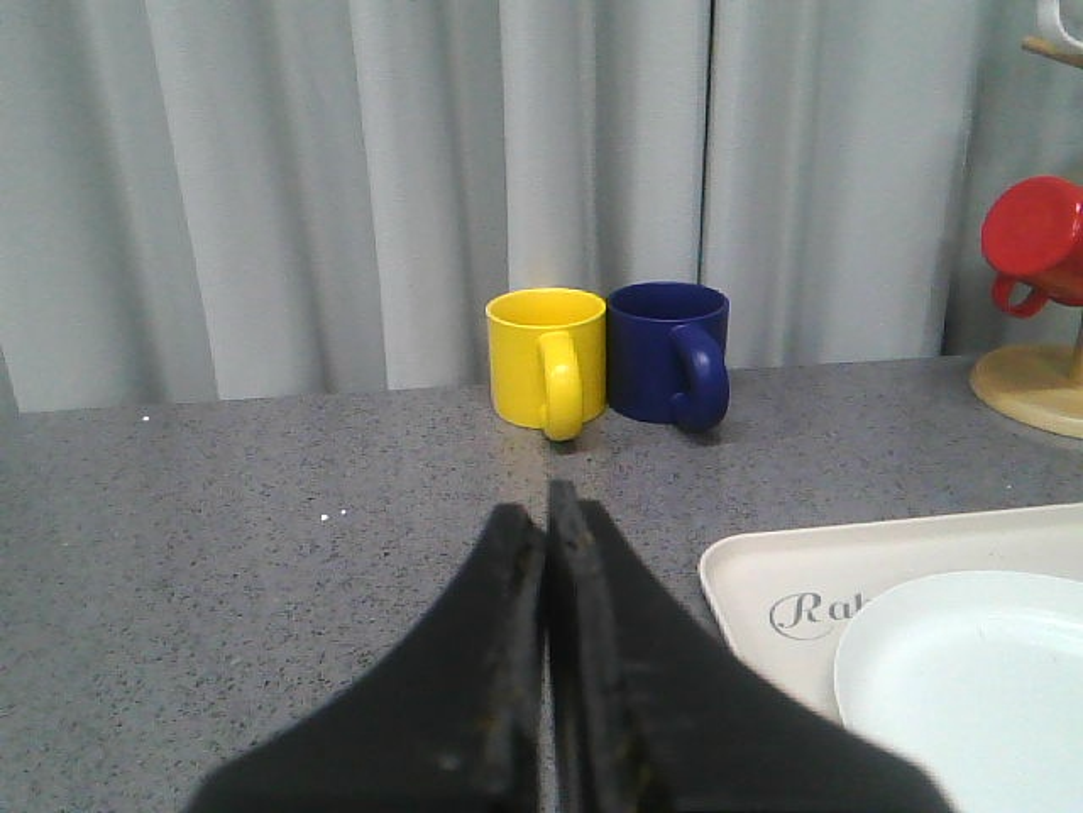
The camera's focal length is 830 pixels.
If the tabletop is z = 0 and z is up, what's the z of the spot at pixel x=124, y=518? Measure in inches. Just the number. 0.0
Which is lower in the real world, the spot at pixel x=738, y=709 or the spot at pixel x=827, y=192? spot at pixel x=827, y=192
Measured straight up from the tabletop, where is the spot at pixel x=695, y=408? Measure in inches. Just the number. 1.1
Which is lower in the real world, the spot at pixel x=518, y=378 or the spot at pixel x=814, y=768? spot at pixel x=518, y=378
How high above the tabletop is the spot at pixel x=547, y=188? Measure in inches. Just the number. 6.1
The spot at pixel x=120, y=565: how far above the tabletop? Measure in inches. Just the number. 0.0
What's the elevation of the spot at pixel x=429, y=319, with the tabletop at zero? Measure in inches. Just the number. 2.2
